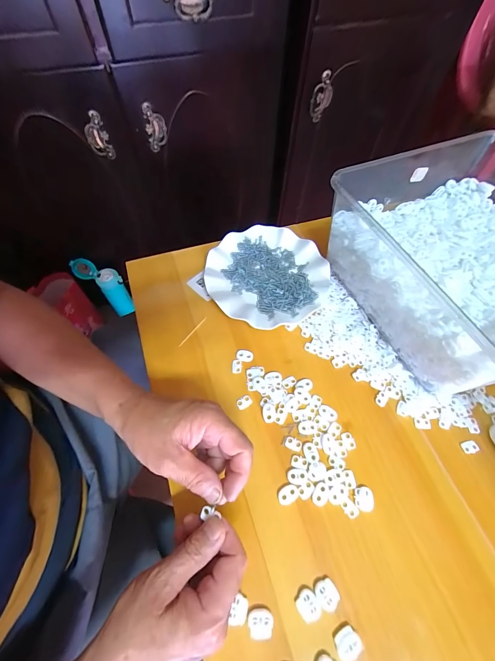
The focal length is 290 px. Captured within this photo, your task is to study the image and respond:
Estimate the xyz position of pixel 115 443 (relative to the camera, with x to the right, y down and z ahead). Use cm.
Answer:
(-19.3, 16.5, 42.9)

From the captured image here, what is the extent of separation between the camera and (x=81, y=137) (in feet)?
1.865

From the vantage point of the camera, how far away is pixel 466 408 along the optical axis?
1.207 feet

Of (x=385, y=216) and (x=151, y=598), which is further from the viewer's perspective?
(x=385, y=216)

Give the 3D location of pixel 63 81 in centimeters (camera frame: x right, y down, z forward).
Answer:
(-31.1, -42.1, 49.4)

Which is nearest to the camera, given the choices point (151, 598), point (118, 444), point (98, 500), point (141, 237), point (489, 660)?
point (151, 598)

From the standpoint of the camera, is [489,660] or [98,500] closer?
[489,660]

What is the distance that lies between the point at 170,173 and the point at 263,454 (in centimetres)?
63.1

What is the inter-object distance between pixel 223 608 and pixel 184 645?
0.104 ft

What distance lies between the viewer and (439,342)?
31.4 centimetres

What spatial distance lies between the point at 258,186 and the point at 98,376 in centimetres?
61.8

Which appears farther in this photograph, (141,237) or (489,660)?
(141,237)

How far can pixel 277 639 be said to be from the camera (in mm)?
262

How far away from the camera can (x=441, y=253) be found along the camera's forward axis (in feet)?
1.386

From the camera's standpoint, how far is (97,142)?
0.577 metres

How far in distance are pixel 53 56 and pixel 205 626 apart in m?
0.750

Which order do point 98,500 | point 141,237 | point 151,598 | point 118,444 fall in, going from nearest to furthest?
point 151,598, point 98,500, point 118,444, point 141,237

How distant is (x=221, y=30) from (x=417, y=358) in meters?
0.629

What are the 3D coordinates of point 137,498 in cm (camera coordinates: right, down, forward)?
(-17.1, 26.1, 45.6)

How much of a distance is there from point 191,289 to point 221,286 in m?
0.051

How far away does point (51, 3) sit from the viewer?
0.413m

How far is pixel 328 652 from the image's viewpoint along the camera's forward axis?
0.257 m

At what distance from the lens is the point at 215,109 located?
0.595m
